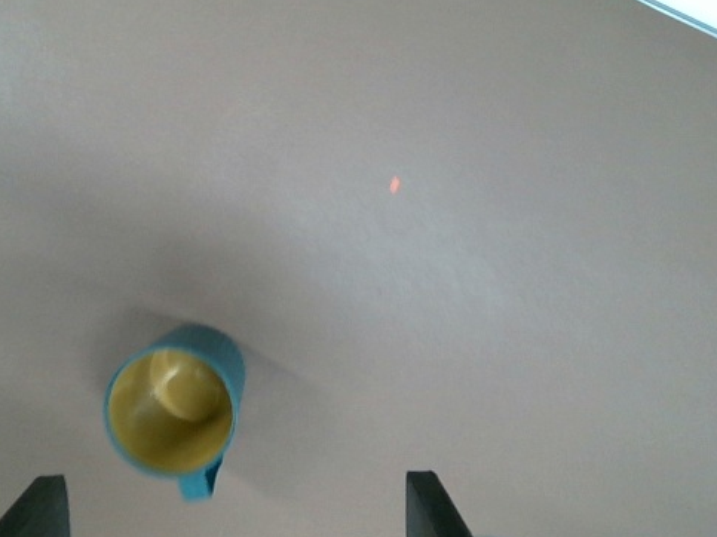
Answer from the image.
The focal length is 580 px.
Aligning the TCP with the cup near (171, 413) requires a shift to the left.
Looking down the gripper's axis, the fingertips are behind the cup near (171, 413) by 0.263 meters.
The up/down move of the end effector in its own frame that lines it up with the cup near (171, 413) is 0.076 meters down.
